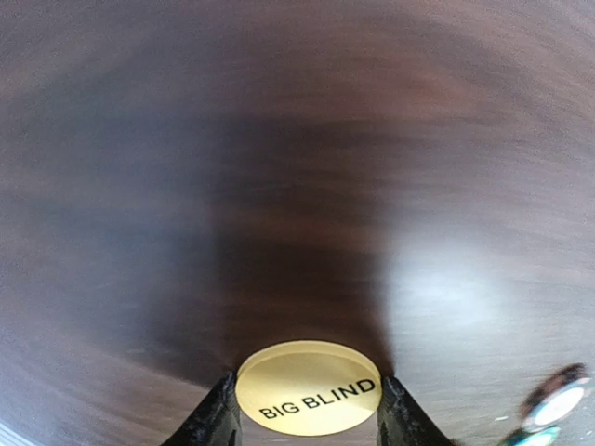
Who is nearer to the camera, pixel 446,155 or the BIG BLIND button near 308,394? Pixel 446,155
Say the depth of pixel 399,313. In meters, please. 0.080 meters
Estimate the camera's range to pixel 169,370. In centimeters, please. 9.1 centimeters
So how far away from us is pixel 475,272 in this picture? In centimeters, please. 7.4 centimeters
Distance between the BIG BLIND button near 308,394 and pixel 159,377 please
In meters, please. 0.053 meters
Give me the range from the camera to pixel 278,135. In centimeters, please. 6.1 centimeters
